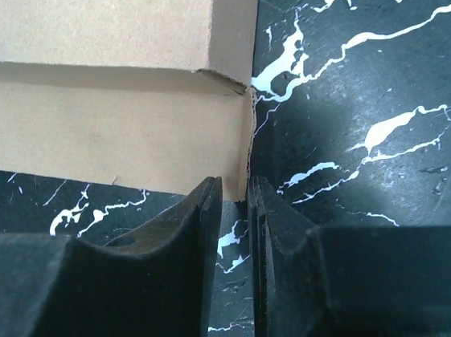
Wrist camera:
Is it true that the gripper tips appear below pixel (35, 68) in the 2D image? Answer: Yes.
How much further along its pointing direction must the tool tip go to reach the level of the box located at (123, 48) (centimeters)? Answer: 1.7 centimeters.
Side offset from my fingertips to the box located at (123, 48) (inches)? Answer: Left 1.4 inches.
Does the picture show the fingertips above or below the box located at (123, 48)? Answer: Below.
